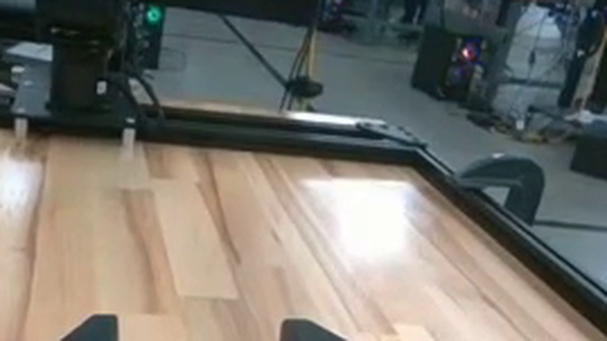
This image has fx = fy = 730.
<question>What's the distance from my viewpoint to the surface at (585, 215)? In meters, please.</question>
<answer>Roughly 3.683 metres</answer>
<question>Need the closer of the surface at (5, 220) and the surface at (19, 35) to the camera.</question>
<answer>The surface at (5, 220)</answer>
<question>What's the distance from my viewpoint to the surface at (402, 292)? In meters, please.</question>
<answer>Roughly 0.533 metres</answer>
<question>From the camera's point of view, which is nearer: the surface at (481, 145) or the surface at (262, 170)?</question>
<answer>The surface at (262, 170)</answer>
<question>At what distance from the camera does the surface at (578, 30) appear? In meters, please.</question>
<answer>Roughly 4.619 metres</answer>
